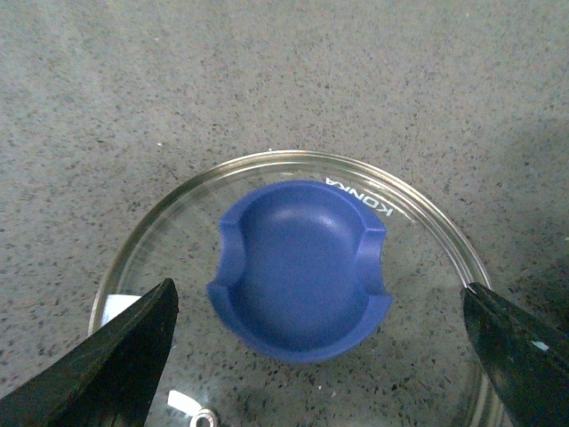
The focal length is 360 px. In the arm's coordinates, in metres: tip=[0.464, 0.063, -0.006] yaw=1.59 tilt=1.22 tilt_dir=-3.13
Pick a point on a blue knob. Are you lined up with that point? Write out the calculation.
Blue knob: at (299, 271)
Going straight down, the gripper lands at: (312, 302)
Gap right in the picture ≈ -0.004 m
Gap up in the picture ≈ 0.010 m
Picture right, in the arm's axes = (cos(yaw), sin(yaw)) = (cos(1.59), sin(1.59)) = (-0.019, 1.000)
Picture up, in the arm's axes = (-sin(yaw), cos(yaw)) = (-1.000, -0.019)
Move = gap right × picture right + gap up × picture up = -0.004 × (-0.019, 1.000) + 0.010 × (-1.000, -0.019) = (-0.010, -0.004) m
Target = tip + move = (0.464, 0.063) + (-0.010, -0.004) = (0.454, 0.059) m
Distance to move = √((-0.010)² + (-0.004)²) = 0.011 m
Lined up (within 0.02 m)? 0.011 < 0.02, so yes
